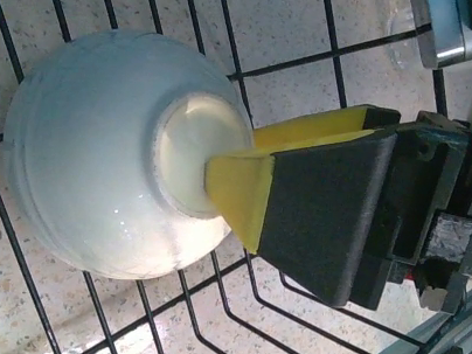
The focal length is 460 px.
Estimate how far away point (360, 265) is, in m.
0.15
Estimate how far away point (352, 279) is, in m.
0.15
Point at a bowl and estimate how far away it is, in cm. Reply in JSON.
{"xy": [80, 165], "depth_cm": 16.4}
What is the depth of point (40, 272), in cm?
22.6
